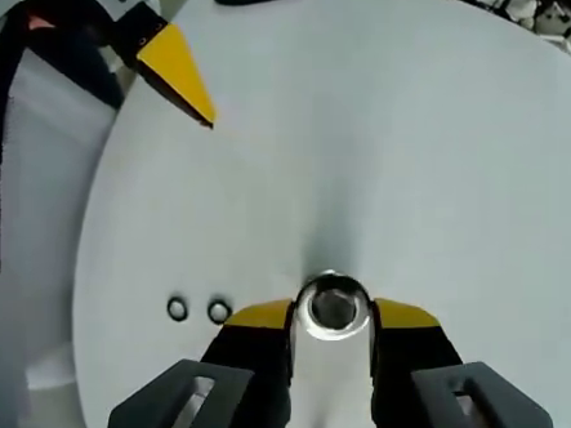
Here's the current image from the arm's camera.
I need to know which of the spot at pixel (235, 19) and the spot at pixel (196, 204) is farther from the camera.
The spot at pixel (235, 19)

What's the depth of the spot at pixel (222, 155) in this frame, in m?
Approx. 0.206 meters

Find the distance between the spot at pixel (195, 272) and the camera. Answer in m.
Approx. 0.190 meters

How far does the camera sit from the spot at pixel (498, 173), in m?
Approx. 0.180 meters

